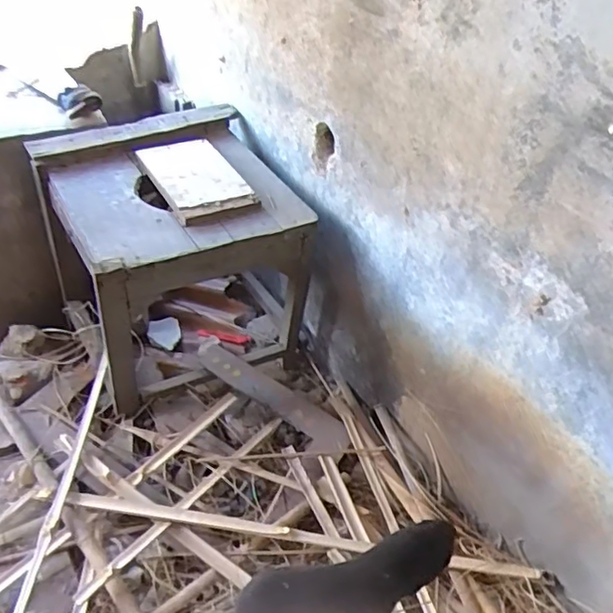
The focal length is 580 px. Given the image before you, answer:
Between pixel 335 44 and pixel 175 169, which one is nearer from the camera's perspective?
pixel 335 44

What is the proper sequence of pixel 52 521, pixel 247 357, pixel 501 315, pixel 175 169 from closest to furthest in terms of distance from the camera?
1. pixel 501 315
2. pixel 52 521
3. pixel 175 169
4. pixel 247 357

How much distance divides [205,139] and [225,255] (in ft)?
1.10

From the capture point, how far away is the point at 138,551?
0.94 metres

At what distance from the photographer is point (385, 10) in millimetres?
861

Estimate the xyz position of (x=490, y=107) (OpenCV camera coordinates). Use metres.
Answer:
(0.240, -0.259, 0.750)

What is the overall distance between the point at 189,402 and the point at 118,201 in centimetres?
44.0

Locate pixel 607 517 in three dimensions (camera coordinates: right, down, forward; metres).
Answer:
(0.429, 0.301, 0.820)

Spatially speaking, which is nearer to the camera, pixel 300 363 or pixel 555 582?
pixel 555 582

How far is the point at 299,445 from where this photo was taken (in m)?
1.20

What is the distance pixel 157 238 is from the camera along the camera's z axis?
0.99 m

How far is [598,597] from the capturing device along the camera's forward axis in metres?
0.88

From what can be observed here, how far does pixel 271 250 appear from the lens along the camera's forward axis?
1.05m

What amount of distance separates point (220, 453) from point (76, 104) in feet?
2.56

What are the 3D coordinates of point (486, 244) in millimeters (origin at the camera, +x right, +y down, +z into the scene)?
(261, -90, 837)

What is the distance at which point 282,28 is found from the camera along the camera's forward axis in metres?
1.10

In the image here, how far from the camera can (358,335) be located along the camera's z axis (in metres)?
1.23

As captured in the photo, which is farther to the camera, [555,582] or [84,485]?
[84,485]

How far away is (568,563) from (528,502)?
10.6 cm

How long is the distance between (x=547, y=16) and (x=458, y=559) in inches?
31.47

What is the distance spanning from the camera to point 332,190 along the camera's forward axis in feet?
3.66

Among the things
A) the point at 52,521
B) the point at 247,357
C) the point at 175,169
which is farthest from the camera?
the point at 247,357

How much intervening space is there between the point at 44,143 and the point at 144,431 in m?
0.60
